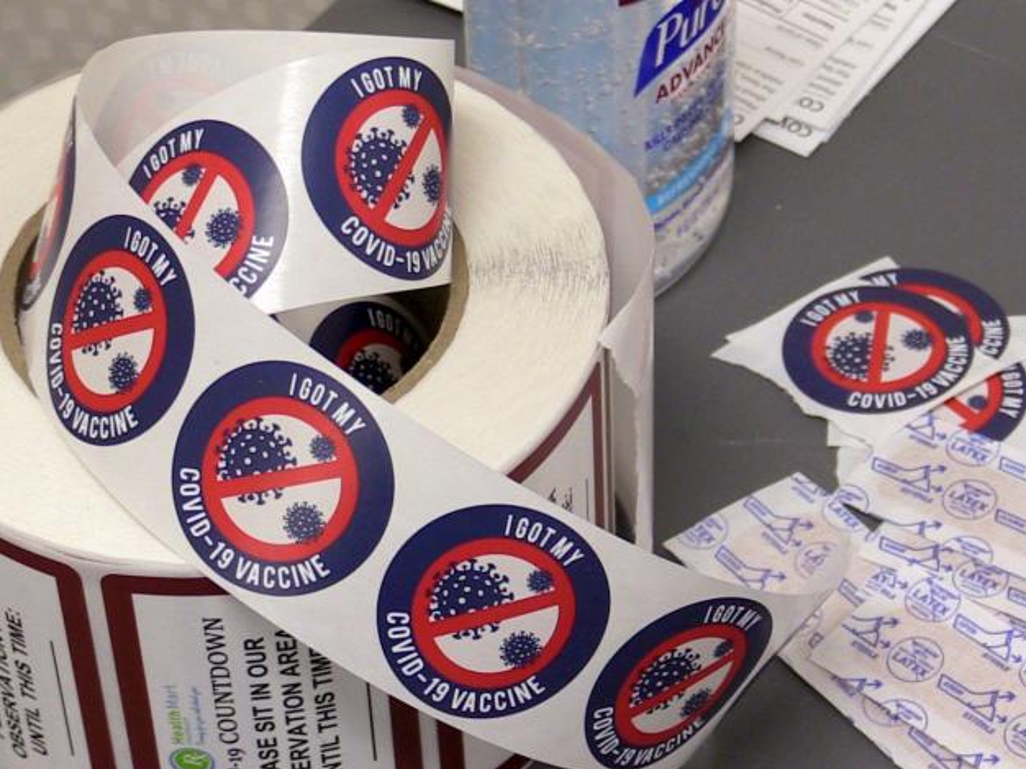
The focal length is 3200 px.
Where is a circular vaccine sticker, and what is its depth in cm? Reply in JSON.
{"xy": [492, 610], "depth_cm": 66.2}
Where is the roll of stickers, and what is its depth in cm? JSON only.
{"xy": [282, 451], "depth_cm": 65.2}
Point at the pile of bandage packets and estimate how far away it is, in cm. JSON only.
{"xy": [1007, 581], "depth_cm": 75.9}
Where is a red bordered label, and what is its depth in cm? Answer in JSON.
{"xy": [9, 661], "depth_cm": 69.3}
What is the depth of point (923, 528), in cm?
77.2
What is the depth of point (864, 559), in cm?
76.8
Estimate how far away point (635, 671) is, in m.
0.682
